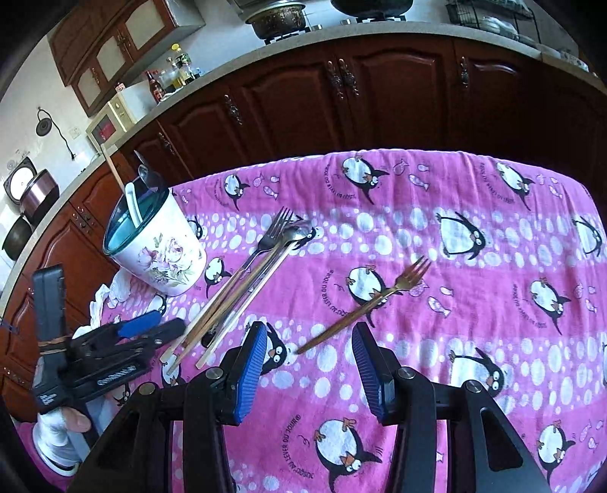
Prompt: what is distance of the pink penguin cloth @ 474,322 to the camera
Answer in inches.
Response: 6.0 inches.

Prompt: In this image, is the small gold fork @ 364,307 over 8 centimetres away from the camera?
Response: Yep.

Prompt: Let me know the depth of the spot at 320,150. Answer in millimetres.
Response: 820 millimetres.

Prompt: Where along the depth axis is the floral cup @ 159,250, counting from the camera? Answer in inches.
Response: 9.0 inches.

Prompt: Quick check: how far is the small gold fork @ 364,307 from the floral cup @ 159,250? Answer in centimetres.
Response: 22.7 centimetres.

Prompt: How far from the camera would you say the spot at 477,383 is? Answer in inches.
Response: 2.4 inches.

